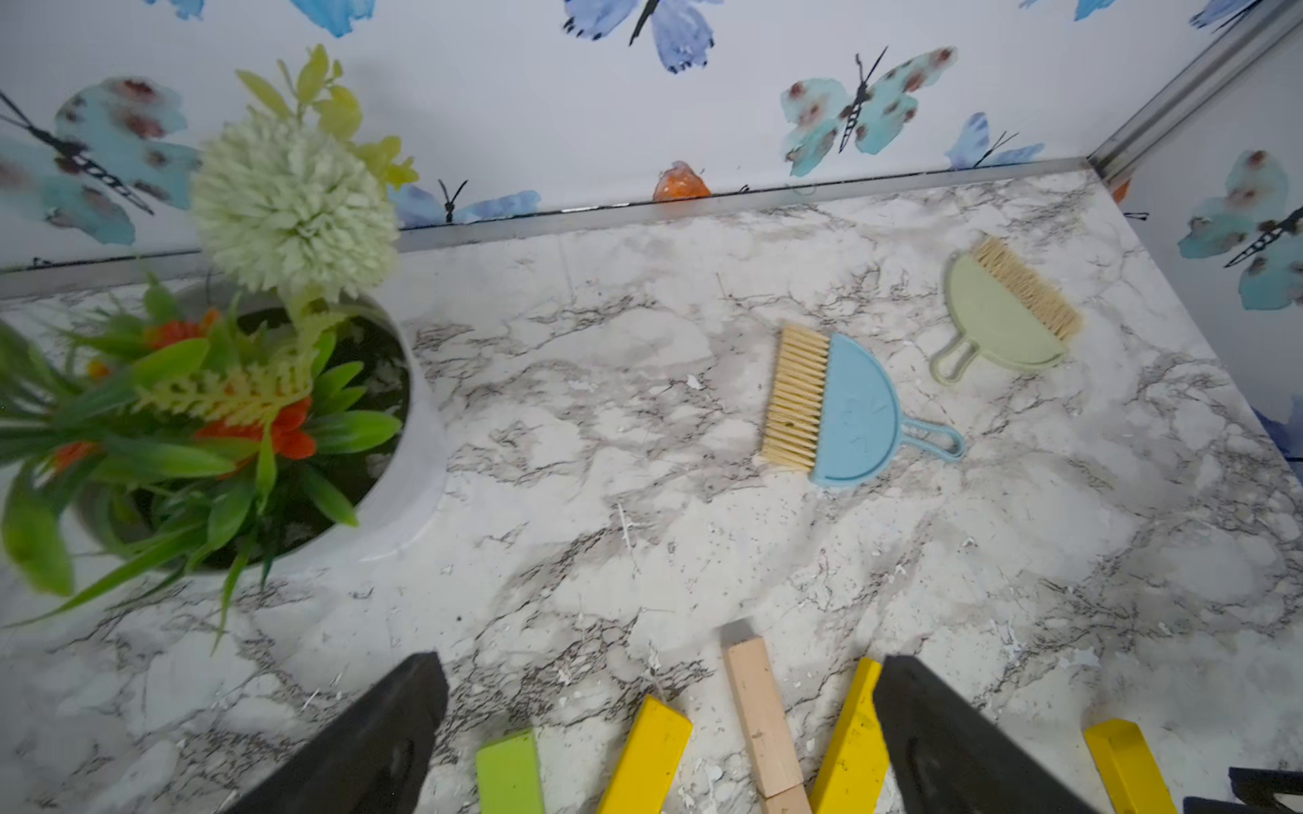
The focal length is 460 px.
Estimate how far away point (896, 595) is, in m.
0.323
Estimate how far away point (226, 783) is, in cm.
23.8
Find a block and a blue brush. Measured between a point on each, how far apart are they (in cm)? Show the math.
Block: at (662, 730), depth ≈ 26.1 cm
Blue brush: at (835, 422), depth ≈ 35.3 cm
Difference across the image ≈ 21.2 cm
Depth difference = 35.3 − 26.1 = 9.2 cm
Total distance = √(difference across the image² + depth difference²) = √(21.2² + 9.2²) = 23.1 cm
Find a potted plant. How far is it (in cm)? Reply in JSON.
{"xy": [170, 462], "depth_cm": 12.4}
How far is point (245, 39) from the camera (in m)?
0.245
